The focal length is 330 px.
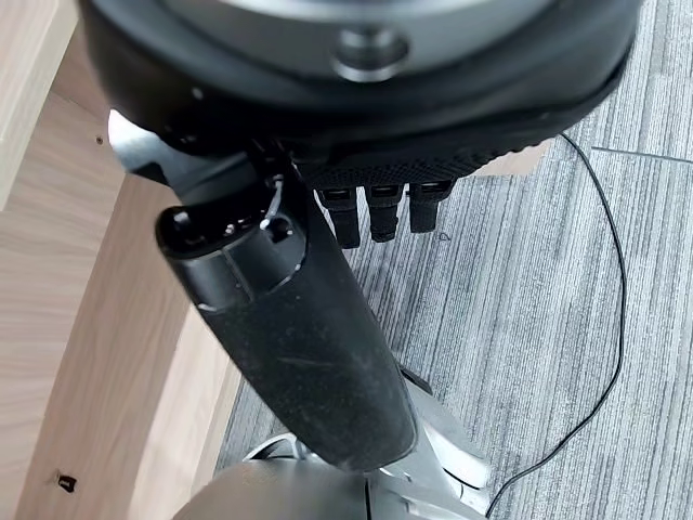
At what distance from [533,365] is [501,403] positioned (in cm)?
7.9

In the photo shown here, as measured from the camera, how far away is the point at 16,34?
23.8 cm

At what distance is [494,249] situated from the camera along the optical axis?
0.56 meters

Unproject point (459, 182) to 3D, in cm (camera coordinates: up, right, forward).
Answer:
(16.1, 20.8, 59.7)

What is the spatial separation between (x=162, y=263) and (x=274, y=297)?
61.0cm

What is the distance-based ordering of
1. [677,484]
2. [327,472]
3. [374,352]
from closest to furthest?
[374,352] < [327,472] < [677,484]

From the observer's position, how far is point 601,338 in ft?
1.68

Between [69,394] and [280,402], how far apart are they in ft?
2.35

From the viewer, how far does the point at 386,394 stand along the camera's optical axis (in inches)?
4.31

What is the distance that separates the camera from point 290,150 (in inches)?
2.51

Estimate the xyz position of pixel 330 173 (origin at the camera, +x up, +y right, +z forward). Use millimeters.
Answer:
(22, -3, 74)

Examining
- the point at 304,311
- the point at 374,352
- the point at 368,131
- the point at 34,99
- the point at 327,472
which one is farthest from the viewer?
the point at 34,99

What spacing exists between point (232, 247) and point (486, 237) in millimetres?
575

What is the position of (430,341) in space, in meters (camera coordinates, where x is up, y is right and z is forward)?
(-0.122, 0.145, 0.558)

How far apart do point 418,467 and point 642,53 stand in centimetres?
80.4

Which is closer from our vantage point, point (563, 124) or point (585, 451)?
point (563, 124)

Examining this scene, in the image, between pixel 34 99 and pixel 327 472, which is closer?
pixel 327 472

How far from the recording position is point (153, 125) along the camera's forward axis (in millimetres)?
61

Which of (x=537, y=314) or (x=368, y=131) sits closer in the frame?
(x=368, y=131)

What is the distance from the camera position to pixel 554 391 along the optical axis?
510 millimetres

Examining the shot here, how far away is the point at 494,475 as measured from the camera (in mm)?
504

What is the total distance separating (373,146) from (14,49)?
336 millimetres

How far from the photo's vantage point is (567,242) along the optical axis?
545mm
